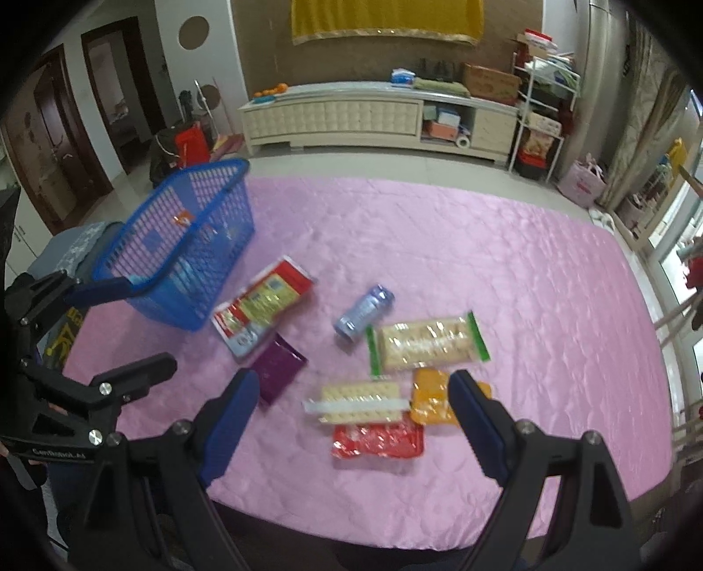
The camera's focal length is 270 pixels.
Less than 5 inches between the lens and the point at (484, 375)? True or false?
false
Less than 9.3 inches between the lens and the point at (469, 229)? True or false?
false
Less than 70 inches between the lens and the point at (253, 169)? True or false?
true
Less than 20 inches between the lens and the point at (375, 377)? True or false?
true
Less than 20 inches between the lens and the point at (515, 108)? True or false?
false
